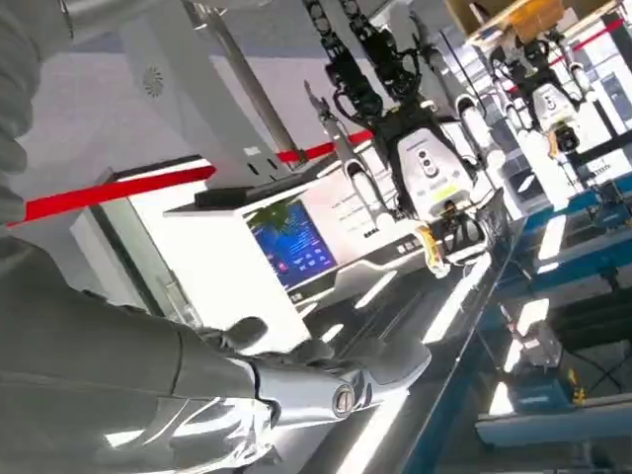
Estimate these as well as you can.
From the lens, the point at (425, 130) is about one hundred ninety centimetres away.
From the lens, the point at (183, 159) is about three hundred sixty-three centimetres away.
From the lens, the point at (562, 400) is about one hundred seventy-five centimetres away.
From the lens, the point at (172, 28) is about one hundred thirty-three centimetres away.
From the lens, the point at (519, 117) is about three hundred seventy-nine centimetres away.
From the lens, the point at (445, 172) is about one hundred eighty-seven centimetres away.
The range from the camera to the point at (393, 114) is one hundred ninety-five centimetres.
